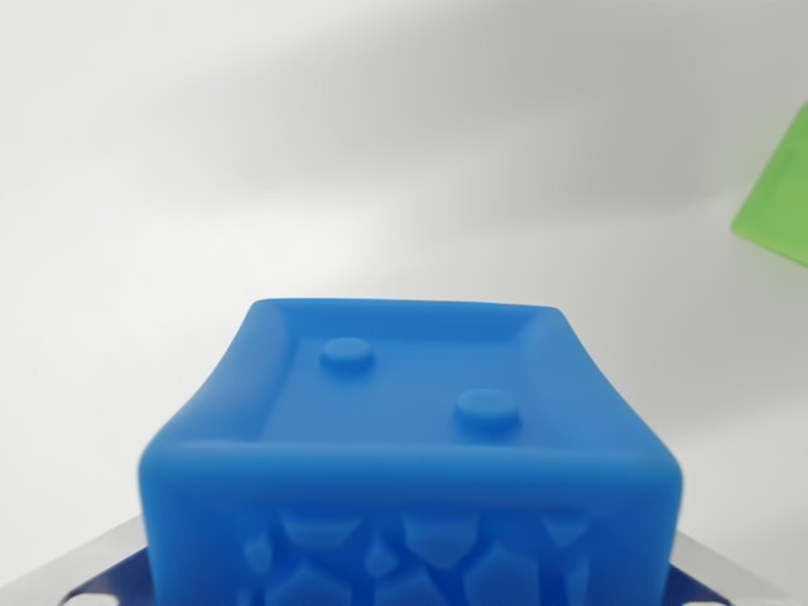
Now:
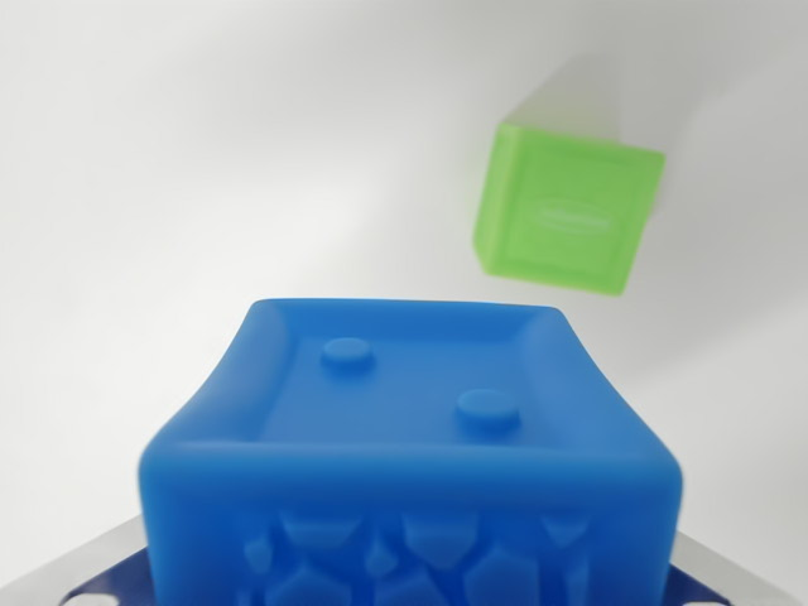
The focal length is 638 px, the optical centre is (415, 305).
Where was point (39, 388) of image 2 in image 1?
[193, 273]
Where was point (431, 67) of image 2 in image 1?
[757, 23]
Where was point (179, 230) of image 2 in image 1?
[416, 133]
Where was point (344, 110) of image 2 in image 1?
[647, 44]
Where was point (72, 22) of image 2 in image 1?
out of view
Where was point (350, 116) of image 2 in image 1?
[651, 53]
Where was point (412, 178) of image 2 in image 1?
[692, 140]
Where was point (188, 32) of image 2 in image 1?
out of view
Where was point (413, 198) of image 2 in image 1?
[685, 163]
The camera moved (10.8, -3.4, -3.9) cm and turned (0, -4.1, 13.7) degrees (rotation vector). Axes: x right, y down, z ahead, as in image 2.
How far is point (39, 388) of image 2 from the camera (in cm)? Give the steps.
Match in image 1: (193, 273)
Lens distortion: small
With the camera's turn undone = (193, 273) rotated by (0, 4.1, -13.7) degrees = (241, 321)
Shift in x = 241 - 39 = 202 px
Pixels from centre = 241 - 415 = -174 px
Depth = (focal length * move right - pixels from centre * move ahead) / shift = (638 * 10.8 - (-174) * (-3.9)) / 202 = (6890.4 - 678.6) / 202 = 6211.8 / 202 = 30.8 cm
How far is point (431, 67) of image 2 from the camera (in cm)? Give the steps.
Match in image 1: (757, 23)
Lens distortion: small
With the camera's turn undone = (757, 23) rotated by (0, 4.1, -13.7) degrees = (737, -69)
Shift in x = 737 - 431 = 306 px
Pixels from centre = 737 - 415 = 322 px
Depth = (focal length * move right - pixels from centre * move ahead) / shift = (638 * 10.8 - 322 * (-3.9)) / 306 = (6890.4 - (-1255.8)) / 306 = 8146.2 / 306 = 26.6 cm
